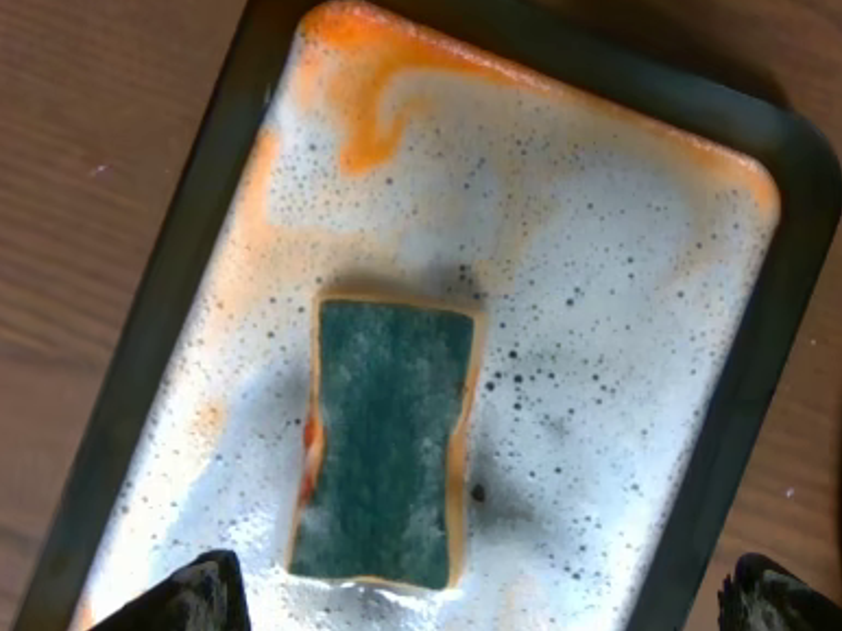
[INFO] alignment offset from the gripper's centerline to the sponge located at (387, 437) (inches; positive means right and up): -1.2, -2.0
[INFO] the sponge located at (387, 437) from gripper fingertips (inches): 5.0
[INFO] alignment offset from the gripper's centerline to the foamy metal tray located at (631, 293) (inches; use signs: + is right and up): 2.0, -0.9
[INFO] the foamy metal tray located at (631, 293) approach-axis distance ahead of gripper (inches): 6.2
